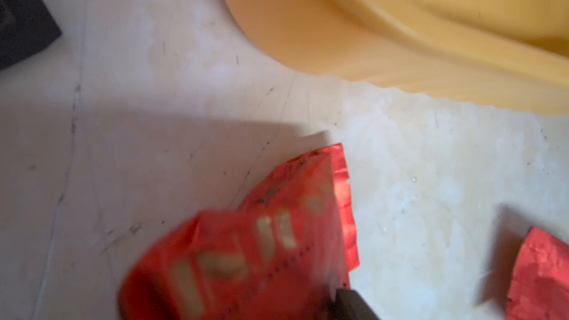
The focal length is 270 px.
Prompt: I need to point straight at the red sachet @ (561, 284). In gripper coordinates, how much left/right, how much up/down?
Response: Right by 16.5 cm, then down by 4.0 cm

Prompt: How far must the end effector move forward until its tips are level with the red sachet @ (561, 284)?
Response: 3.9 cm

